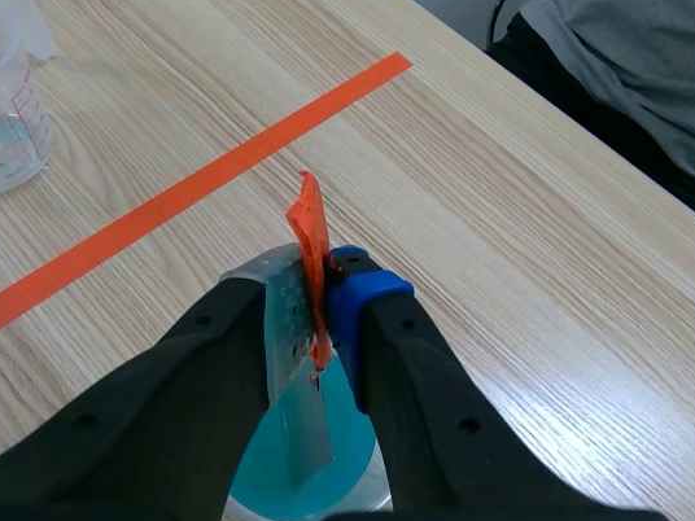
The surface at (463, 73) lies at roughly 41.8 centimetres from the camera.
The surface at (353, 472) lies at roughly 24.2 centimetres from the camera.
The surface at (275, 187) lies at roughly 34.6 centimetres from the camera.
